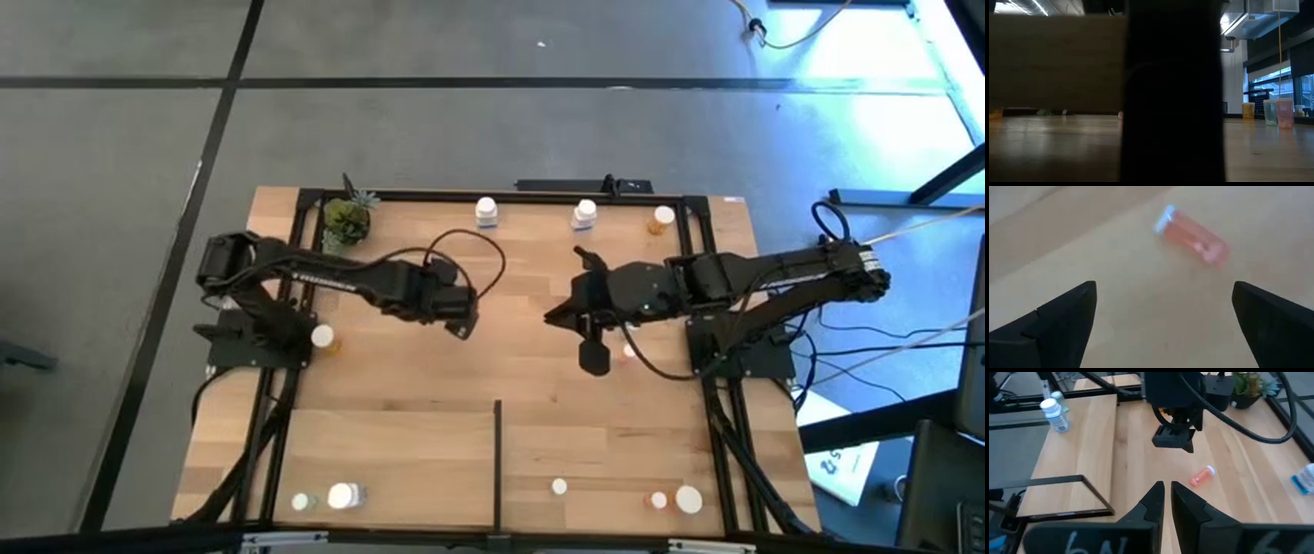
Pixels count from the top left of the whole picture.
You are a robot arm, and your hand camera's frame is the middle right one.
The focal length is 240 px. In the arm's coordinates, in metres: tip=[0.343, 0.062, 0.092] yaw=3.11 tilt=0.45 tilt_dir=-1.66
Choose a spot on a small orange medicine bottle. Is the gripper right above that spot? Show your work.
Small orange medicine bottle: at (1193, 241)
Going straight down, the gripper lands at: (1150, 287)
Error right in the picture ≈ 0.037 m
Error up in the picture ≈ 0.040 m
Picture right, in the arm's axes = (cos(yaw), sin(yaw)) = (cos(3.11), sin(3.11)) = (-1.000, 0.032)
Picture up, in the arm's axes = (-sin(yaw), cos(yaw)) = (-0.032, -1.000)
Move = error right × picture right + error up × picture up = 0.037 × (-1.000, 0.032) + 0.040 × (-0.032, -1.000) = (-0.038, -0.039) m
New position = tip + move = (0.343, 0.062) + (-0.038, -0.039) = (0.305, 0.023) m
Length of the move = √((-0.038)² + (-0.039)²) = 0.054 m
Lined up (within 0.02 m)? 0.054 ≥ 0.02, so no
